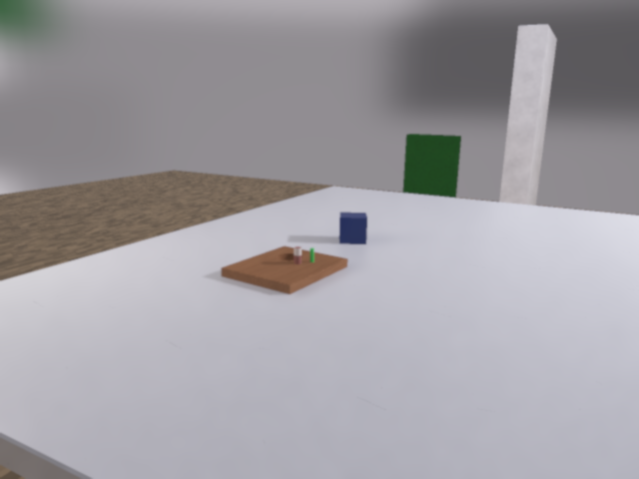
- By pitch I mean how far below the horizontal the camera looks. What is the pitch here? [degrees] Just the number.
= 15
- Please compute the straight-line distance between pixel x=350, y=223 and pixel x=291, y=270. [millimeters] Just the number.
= 221
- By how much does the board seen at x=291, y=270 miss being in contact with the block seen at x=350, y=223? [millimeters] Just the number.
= 107
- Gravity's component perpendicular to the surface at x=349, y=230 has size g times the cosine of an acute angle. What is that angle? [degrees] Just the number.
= 90
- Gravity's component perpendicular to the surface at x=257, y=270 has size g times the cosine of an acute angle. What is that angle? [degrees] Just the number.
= 1
